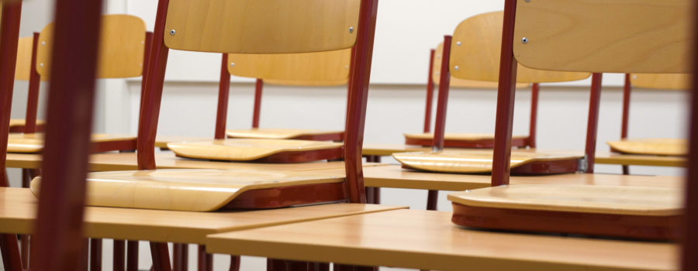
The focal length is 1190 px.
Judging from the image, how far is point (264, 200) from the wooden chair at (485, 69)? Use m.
1.5
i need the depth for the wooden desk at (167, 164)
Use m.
2.8
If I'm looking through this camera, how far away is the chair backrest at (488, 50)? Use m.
3.5
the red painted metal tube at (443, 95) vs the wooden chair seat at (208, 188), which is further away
red painted metal tube
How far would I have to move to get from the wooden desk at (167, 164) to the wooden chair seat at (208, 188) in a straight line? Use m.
0.7
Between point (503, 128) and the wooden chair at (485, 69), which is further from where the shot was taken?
wooden chair at (485, 69)
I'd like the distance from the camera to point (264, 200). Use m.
2.1
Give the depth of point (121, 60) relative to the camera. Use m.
3.9
